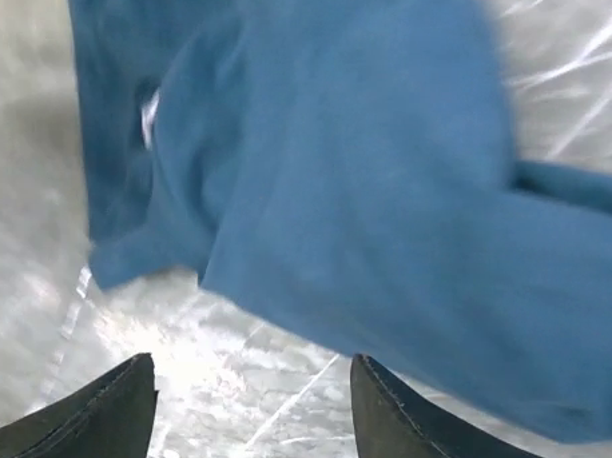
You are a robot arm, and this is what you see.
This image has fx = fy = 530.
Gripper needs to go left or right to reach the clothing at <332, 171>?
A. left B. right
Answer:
B
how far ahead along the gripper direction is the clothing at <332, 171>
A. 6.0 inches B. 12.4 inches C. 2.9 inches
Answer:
C
